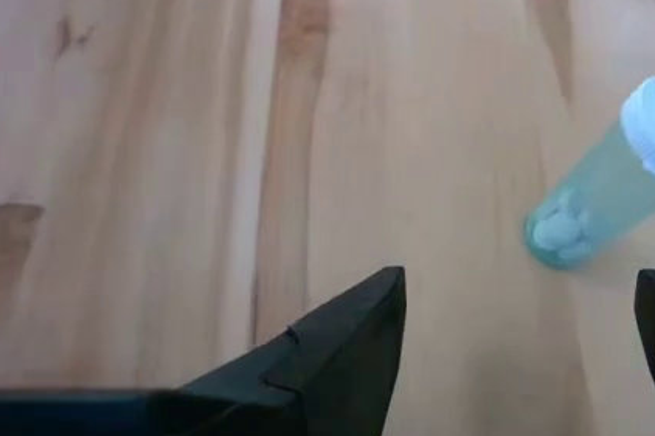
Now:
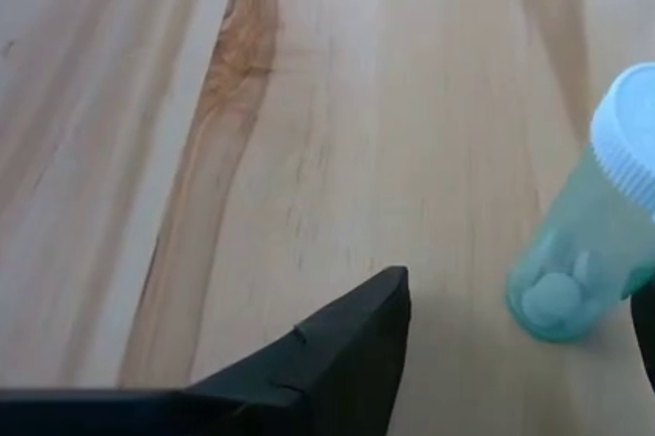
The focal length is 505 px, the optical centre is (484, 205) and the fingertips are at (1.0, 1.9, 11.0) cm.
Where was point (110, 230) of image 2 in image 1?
[226, 154]
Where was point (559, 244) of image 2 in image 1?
[573, 197]
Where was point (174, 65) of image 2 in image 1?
[251, 14]
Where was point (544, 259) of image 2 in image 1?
[559, 206]
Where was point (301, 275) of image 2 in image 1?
[377, 203]
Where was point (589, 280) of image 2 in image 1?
[589, 225]
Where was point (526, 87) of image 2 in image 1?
[527, 57]
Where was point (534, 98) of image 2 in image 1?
[533, 67]
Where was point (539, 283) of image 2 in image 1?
[550, 218]
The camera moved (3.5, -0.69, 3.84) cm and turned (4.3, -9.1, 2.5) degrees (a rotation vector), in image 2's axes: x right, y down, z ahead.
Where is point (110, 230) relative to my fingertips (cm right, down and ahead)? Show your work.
In image 1: (226, 154)
Lens distortion: small
Without the rotation = (226, 154) rotated by (-4.3, 9.1, -2.5) degrees = (320, 203)
Shift in x = 320 - 110 = 210 px
Pixels from centre = 320 - 484 = -164 px
Depth = (focal length * move right - pixels from centre * move ahead) / shift = (505 * 3.5 - (-164) * 3.84) / 210 = (1767.5 - (-629.76)) / 210 = 2397.26 / 210 = 11.4 cm
Right of the camera ~ -8.6 cm
Down from the camera ~ 0.6 cm
From the fingertips = (right, down, depth) - fingertips = (-8.6, 0.6, 11.4) - (1.0, 1.9, 11.0) = (-9.6, -1.3, 0.4) cm
Would the fingertips close on that exact spot? no
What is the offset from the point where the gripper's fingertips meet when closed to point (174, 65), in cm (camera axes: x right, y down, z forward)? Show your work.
In image 1: (251, 14)
Lens distortion: small
Without the rotation = (251, 14) rotated by (-4.3, 9.1, -2.5) degrees = (340, 74)
Shift in x = 340 - 174 = 166 px
Pixels from centre = 340 - 484 = -144 px
Depth = (focal length * move right - pixels from centre * move ahead) / shift = (505 * 3.5 - (-144) * 3.84) / 166 = (1767.5 - (-552.96)) / 166 = 2320.46 / 166 = 14.0 cm
Right of the camera = (x - centre x) * depth / focal length = (174 - 484) * 14.0 / 505 = -8.6 cm
Down from the camera = (y - centre y) * depth / focal length = (65 - 205) * 14.0 / 505 = -3.9 cm
From the fingertips = (right, down, depth) - fingertips = (-8.6, -3.9, 14.0) - (1.0, 1.9, 11.0) = (-9.6, -5.8, 3.0) cm
Would the fingertips close on that exact spot? no
